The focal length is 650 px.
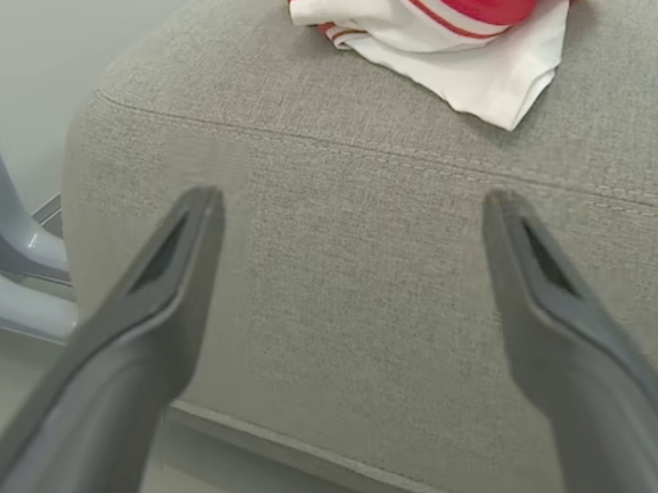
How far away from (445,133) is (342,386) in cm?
14.8

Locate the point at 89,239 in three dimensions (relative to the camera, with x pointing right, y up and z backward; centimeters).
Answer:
(-14.6, 0.5, -40.3)

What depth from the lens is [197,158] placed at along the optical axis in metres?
0.344

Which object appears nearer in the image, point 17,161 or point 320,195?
point 320,195

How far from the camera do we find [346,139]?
0.319 m

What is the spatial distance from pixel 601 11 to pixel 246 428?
0.333m

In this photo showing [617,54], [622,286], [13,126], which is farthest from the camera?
[13,126]

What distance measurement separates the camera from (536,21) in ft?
1.063

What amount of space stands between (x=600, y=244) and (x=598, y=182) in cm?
2.7

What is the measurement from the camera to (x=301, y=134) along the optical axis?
326mm

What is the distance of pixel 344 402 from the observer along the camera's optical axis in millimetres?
369

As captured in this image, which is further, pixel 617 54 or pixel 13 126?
pixel 13 126

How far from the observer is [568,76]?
0.317 meters

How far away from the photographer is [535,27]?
32.1 cm

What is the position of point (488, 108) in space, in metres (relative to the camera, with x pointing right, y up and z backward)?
(0.075, 0.064, -0.298)

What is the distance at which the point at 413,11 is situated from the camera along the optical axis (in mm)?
318

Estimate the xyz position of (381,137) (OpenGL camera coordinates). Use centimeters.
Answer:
(2.6, 5.3, -31.5)

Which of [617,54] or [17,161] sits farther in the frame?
[17,161]

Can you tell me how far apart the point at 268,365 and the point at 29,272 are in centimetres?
35.2

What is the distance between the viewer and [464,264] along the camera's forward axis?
29.9 cm

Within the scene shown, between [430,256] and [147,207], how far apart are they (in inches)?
6.32

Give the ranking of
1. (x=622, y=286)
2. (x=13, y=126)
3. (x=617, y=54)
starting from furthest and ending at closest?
(x=13, y=126) → (x=617, y=54) → (x=622, y=286)

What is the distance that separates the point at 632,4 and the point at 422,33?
0.142 m
